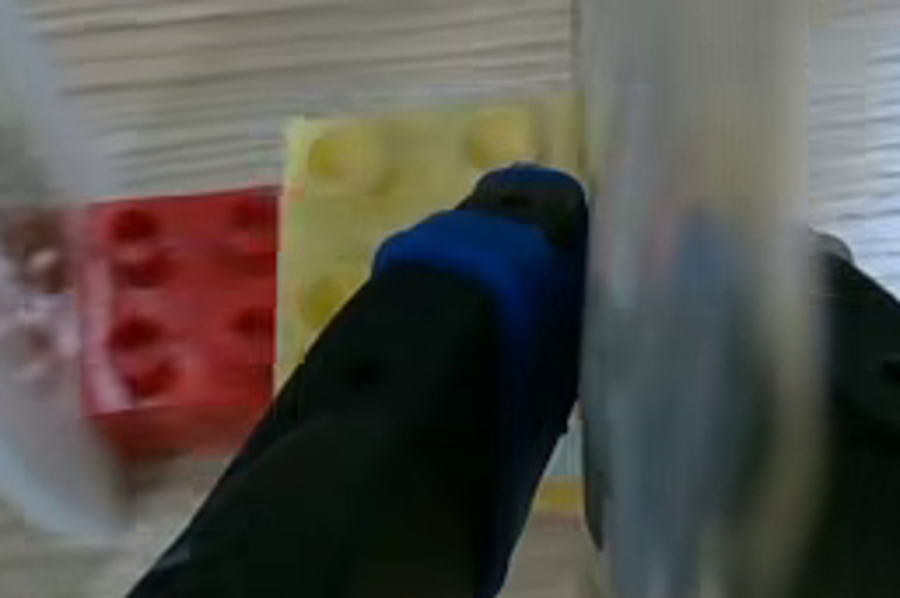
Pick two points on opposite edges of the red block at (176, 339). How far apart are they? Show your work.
True span ≈ 3.6 cm
Opposite edges: (176, 197), (176, 452)
Span in pixels = 452 − 197 = 255 px
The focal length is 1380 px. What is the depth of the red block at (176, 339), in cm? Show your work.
Depth = focal length × true span ÷ span in pixels = 1380 × 3.6 ÷ 255 = 19.5 cm
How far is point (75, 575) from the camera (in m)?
0.196
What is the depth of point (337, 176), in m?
0.175
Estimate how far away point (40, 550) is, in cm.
19.8
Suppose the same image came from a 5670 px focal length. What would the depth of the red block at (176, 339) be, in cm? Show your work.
Depth = focal length × true span ÷ span in pixels = 5670 × 3.6 ÷ 255 = 80.0 cm
